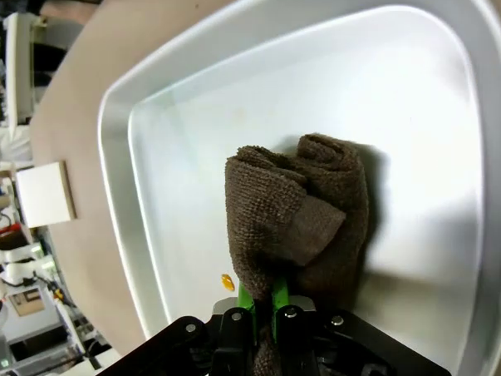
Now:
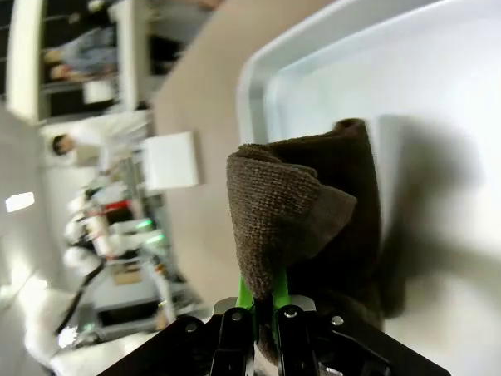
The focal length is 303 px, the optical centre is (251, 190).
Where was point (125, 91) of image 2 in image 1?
[9, 107]
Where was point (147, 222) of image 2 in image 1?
[39, 247]
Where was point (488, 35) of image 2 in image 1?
[389, 67]
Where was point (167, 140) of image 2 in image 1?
[38, 171]
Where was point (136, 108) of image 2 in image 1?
[19, 124]
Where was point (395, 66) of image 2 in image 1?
[262, 105]
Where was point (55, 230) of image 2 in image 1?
out of view
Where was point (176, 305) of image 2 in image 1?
[81, 330]
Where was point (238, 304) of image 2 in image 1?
on the gripper
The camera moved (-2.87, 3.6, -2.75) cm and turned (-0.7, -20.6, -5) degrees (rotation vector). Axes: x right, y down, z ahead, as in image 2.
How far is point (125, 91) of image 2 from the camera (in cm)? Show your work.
In image 1: (9, 107)
Lens distortion: too large to triangulate
Estimated depth ≈ 164.6 cm
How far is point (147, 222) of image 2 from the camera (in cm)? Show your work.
In image 1: (39, 247)
Lens distortion: too large to triangulate
Estimated depth ≈ 256.4 cm
